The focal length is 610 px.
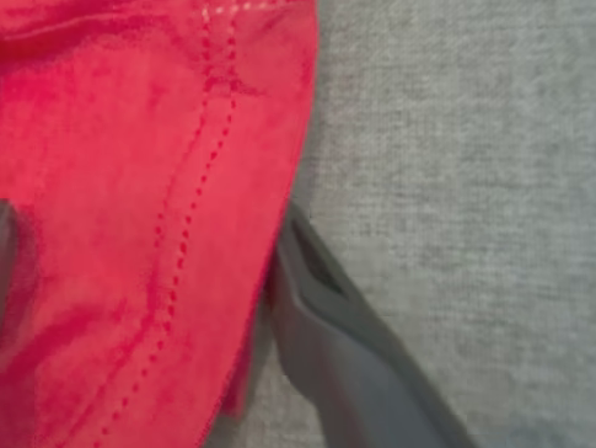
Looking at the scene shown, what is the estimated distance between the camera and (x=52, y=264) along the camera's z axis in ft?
0.321

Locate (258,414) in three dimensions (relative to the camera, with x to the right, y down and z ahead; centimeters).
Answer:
(-0.6, 2.8, 9.5)

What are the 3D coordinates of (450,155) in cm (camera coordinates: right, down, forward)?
(2.2, -1.1, 10.2)

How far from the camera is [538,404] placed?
94 millimetres

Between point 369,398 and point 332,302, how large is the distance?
1.4 cm

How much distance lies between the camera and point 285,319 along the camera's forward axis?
88 millimetres

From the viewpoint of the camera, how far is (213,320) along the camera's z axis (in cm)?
9.2

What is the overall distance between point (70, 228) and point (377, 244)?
0.049 m

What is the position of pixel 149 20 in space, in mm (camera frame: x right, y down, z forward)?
(-25, -36, 102)

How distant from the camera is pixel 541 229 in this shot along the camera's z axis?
0.099 meters

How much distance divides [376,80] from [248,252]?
0.037 meters

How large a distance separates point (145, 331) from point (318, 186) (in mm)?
36

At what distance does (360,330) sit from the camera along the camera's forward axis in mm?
81

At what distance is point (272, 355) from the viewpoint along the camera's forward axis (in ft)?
0.318

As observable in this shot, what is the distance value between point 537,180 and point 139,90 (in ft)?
0.206

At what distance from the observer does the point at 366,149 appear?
0.338 feet

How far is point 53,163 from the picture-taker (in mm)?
102
